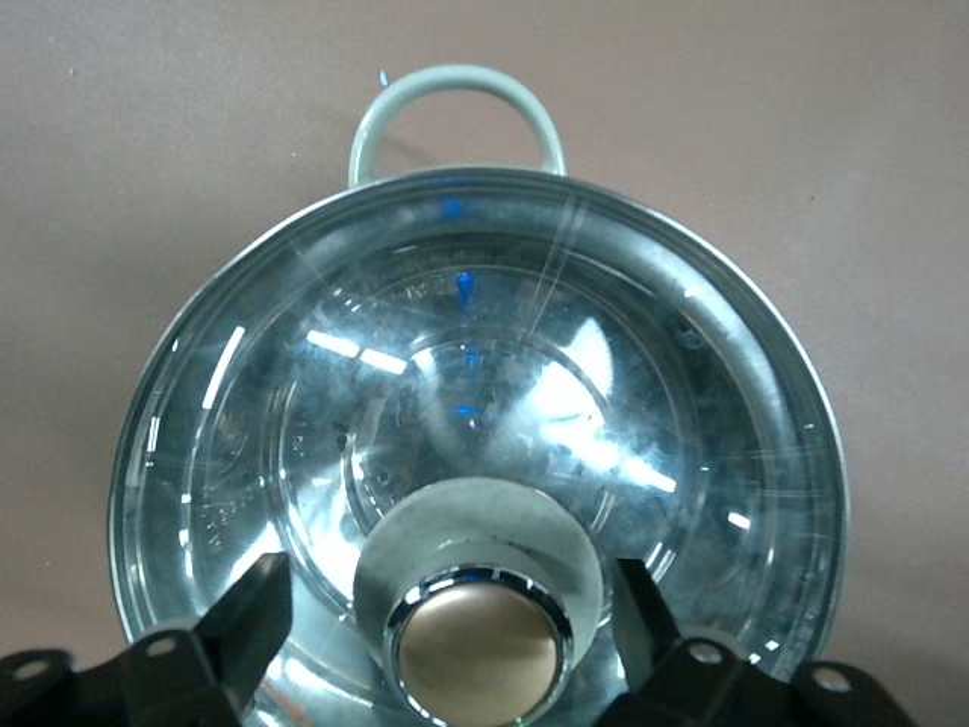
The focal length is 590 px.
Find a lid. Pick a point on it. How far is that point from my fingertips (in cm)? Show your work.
Where the fingertips would meet: at (452, 591), depth ≈ 16.4 cm
Lid: at (580, 294), depth ≈ 22.4 cm
Forward = object depth - fingertip depth = 22.4 - 16.4 = 6.0 cm
Right of the fingertips ≈ 4.5 cm
Down from the fingertips ≈ -9.1 cm
Distance = √(forward² + right² + down²) = √(6.0² + 4.5² + (-9.1)²) = 11.8 cm
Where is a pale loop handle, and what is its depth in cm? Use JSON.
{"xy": [435, 79], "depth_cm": 18.6}
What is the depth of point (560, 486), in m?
0.293
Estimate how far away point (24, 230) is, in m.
0.306
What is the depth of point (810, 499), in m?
0.197
